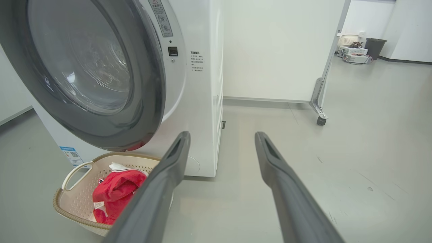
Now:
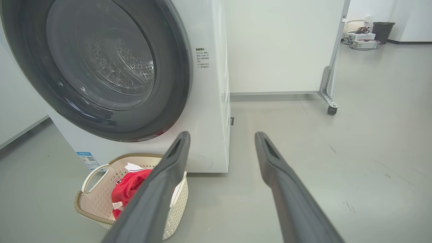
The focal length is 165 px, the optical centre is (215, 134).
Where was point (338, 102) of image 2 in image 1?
[327, 113]
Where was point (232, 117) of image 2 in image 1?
[224, 121]
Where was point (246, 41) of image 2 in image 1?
[242, 46]
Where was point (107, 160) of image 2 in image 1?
[90, 158]
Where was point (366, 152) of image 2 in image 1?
[351, 164]
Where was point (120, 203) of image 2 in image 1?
[102, 203]
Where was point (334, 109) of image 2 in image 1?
[324, 120]
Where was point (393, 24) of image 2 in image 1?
[384, 41]
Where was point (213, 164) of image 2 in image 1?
[201, 168]
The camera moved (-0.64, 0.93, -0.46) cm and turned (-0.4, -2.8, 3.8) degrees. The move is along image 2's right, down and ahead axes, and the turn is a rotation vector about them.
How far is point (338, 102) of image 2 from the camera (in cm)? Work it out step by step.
Match in image 1: (327, 113)
Lens distortion: small
With the camera's turn undone = (327, 113) rotated by (0.4, 2.8, -3.8) degrees = (338, 103)
Parallax in y = 103 - 102 = 1 px, too small to triangulate
Depth: about 103.4 cm
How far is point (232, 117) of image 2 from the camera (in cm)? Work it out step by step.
Match in image 1: (224, 121)
Lens distortion: small
With the camera's turn undone = (224, 121) rotated by (0.4, 2.8, -3.8) degrees = (231, 119)
Parallax in y = 119 - 117 = 2 px, too small to triangulate
Depth: about 101.3 cm
